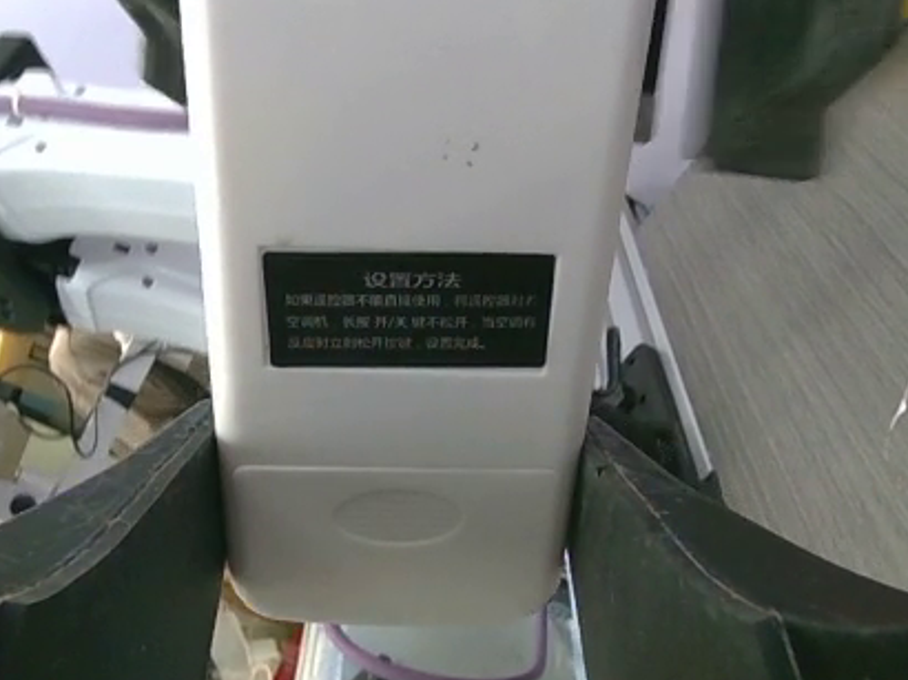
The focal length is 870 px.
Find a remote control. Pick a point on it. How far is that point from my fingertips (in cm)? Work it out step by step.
Where the fingertips would meet: pixel (399, 423), depth ≈ 14.9 cm
Remote control: pixel (413, 54), depth ≈ 9.8 cm
Forward = object depth − fingertip depth = 9.8 − 14.9 = -5.1 cm
Right of the fingertips ≈ 0.3 cm
Down from the fingertips ≈ -4.8 cm
Distance = √(forward² + right² + down²) = √((-5.1)² + 0.3² + (-4.8)²) = 7.0 cm
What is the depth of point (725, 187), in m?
0.579
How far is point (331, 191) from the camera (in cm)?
10.5
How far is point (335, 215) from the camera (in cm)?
10.6
